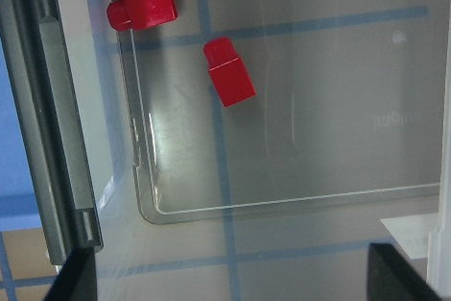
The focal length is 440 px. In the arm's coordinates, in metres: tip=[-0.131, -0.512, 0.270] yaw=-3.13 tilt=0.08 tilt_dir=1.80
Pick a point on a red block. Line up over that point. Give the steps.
Red block: at (228, 74)
Going straight down, the gripper lands at: (203, 99)
Error right in the picture ~ 0.020 m
Error up in the picture ~ 0.031 m
Picture right, in the arm's axes = (cos(yaw), sin(yaw)) = (cos(-3.13), sin(-3.13)) = (-1.000, -0.012)
Picture up, in the arm's axes = (-sin(yaw), cos(yaw)) = (0.012, -1.000)
Move = error right * picture right + error up * picture up = 0.020 * (-1.000, -0.012) + 0.031 * (0.012, -1.000) = (-0.020, -0.031) m
Target = tip + move = (-0.131, -0.512) + (-0.020, -0.031) = (-0.151, -0.543) m
Distance to move = sqrt((-0.020)**2 + (-0.031)**2) = 0.037 m
Already lined up (within 0.02 m)? 0.037 >= 0.02, so no
